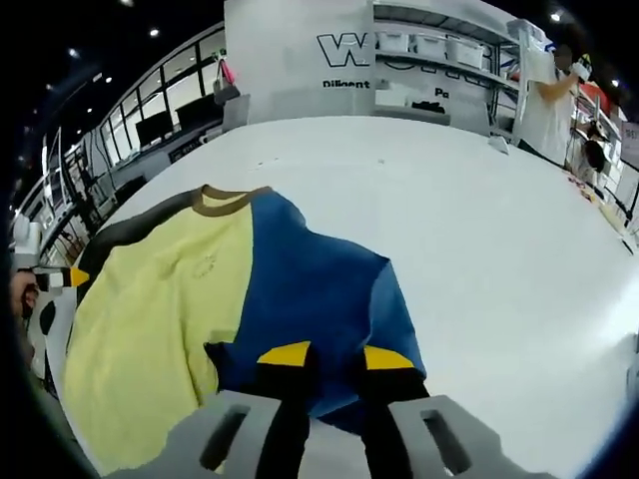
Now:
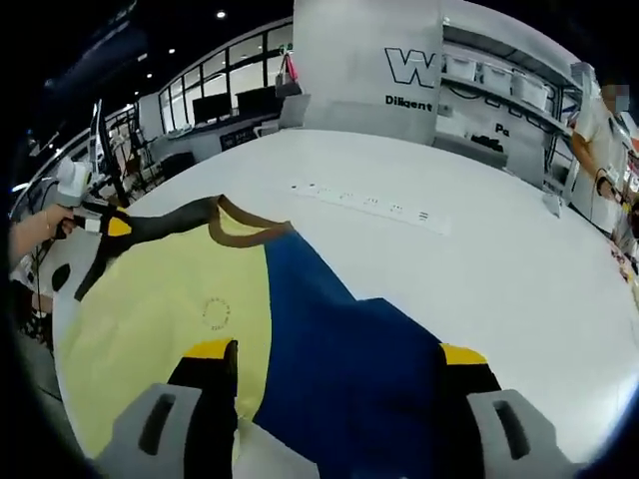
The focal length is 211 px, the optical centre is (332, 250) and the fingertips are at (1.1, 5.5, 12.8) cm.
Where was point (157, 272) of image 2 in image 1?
[151, 255]
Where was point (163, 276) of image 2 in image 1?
[158, 256]
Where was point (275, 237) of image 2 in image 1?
[258, 197]
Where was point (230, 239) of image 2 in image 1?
[216, 211]
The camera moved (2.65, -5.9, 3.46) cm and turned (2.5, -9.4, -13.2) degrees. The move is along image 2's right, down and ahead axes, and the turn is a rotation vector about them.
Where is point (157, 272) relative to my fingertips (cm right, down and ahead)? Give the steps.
In image 1: (151, 255)
Lens distortion: large, but it has little effect on this depth
Corrected for the turn = (151, 255) rotated by (-2.5, 9.4, 13.2) degrees = (206, 230)
Shift in x = 206 − 157 = 49 px
Pixels from centre = 206 − 332 = -126 px
Depth = (focal length × move right − pixels from centre × move ahead) ÷ shift = (211 × 2.65 − (-126) × 3.46) ÷ 49 = (559.15 − (-435.96)) ÷ 49 = 995.11 ÷ 49 = 20.3 cm
Right of the camera ≈ -22.7 cm
Down from the camera ≈ 2.9 cm
From the fingertips = (right, down, depth) − fingertips = (-22.7, 2.9, 20.3) − (1.1, 5.5, 12.8) = (-23.8, -2.6, 7.5) cm
If I closed now, would that point be between the fingertips? no
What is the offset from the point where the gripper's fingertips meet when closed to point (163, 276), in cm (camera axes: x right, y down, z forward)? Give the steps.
In image 1: (158, 256)
Lens distortion: large, but it has little effect on this depth
Corrected for the turn = (158, 256) rotated by (-2.5, 9.4, 13.2) degrees = (211, 232)
Shift in x = 211 − 163 = 48 px
Pixels from centre = 211 − 332 = -121 px
Depth = (focal length × move right − pixels from centre × move ahead) ÷ shift = (211 × 2.65 − (-121) × 3.46) ÷ 48 = (559.15 − (-418.66)) ÷ 48 = 977.81 ÷ 48 = 20.4 cm
Right of the camera ≈ -21.6 cm
Down from the camera ≈ 3.4 cm
From the fingertips = (right, down, depth) − fingertips = (-21.6, 3.4, 20.4) − (1.1, 5.5, 12.8) = (-22.7, -2.1, 7.6) cm
If I closed now, would that point be between the fingertips? no
